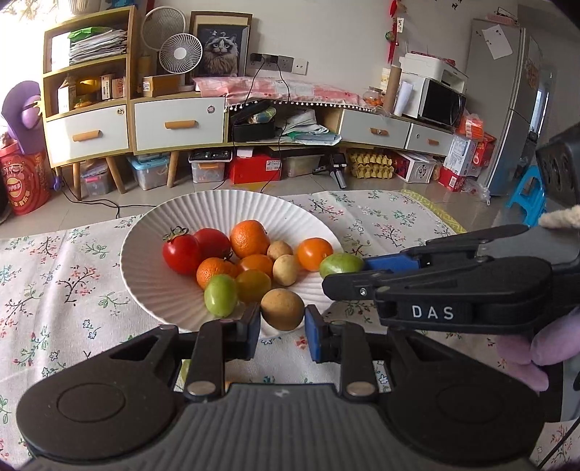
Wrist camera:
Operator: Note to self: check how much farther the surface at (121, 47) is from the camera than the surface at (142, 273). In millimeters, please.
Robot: 422 mm more distance.
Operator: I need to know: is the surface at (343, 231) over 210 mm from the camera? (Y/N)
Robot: Y
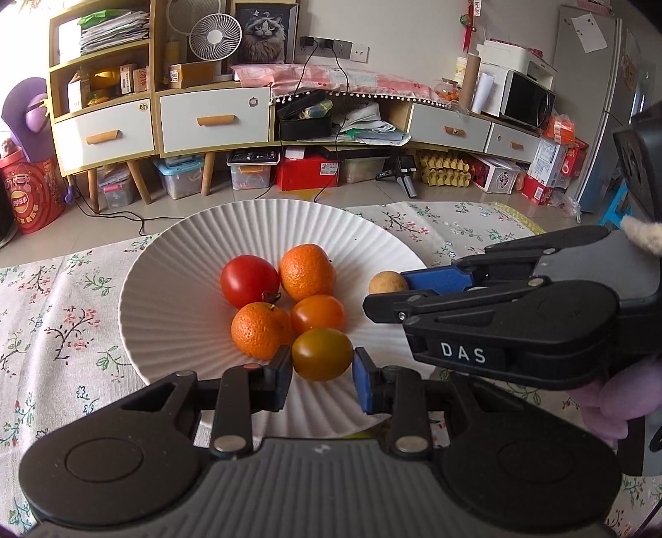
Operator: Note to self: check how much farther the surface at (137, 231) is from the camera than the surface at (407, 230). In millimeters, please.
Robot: 525 mm more distance.
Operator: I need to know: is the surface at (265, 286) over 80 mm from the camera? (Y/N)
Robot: Y
